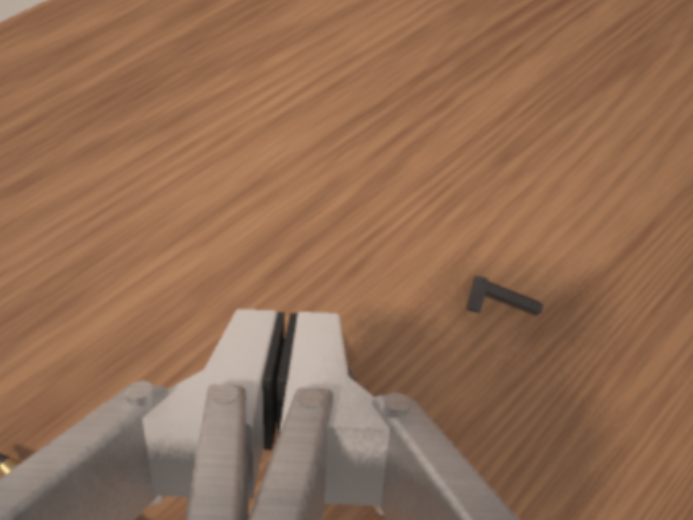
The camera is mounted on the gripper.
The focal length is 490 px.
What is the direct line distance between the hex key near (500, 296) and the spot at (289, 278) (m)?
0.107 m
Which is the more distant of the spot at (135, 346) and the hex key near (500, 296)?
The hex key near (500, 296)
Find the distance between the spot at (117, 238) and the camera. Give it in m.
0.194 m
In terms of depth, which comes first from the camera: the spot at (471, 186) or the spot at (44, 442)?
The spot at (44, 442)
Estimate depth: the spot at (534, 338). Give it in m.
0.260 m
